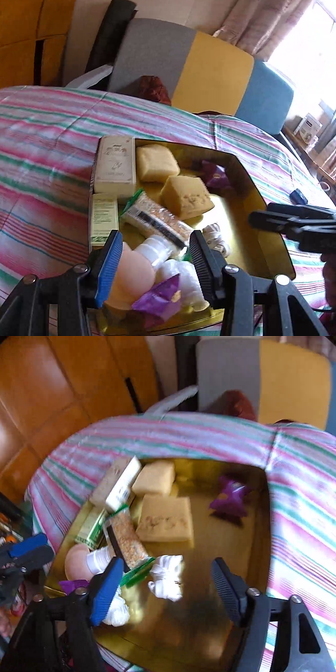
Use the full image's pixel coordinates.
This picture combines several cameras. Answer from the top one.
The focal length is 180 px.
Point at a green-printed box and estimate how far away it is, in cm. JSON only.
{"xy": [104, 219], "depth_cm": 20.2}
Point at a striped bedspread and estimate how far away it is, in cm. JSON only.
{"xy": [14, 146], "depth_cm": 27.3}
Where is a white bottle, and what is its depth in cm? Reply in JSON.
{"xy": [157, 247], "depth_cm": 19.2}
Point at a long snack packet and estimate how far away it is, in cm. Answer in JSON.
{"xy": [157, 219], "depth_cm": 22.3}
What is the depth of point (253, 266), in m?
0.245
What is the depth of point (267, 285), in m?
0.063
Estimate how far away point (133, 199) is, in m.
0.239
